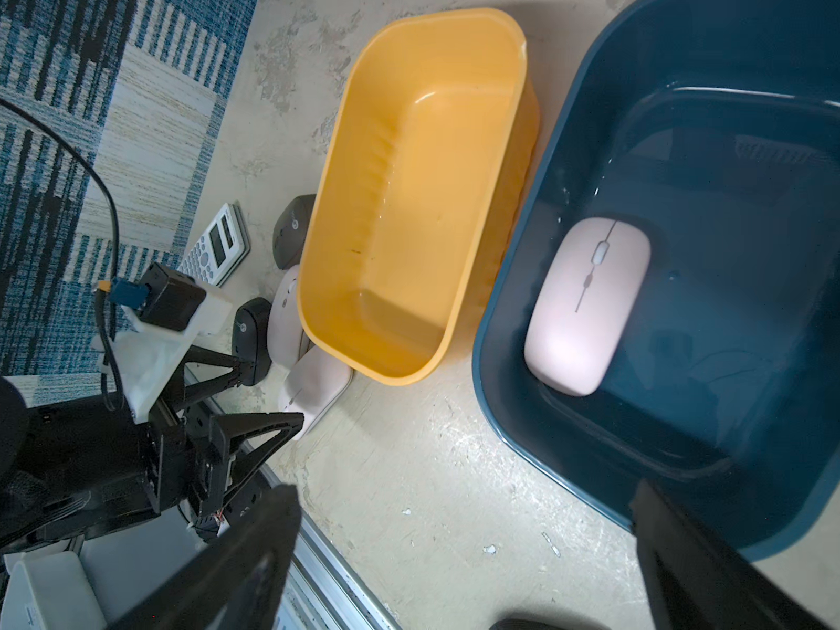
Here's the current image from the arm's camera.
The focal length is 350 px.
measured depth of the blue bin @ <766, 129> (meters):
0.21
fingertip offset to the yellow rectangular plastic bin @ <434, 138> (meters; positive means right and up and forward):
-0.03, 0.08, 0.29
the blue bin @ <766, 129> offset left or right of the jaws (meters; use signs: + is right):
0.17
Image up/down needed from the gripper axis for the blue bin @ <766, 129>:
up
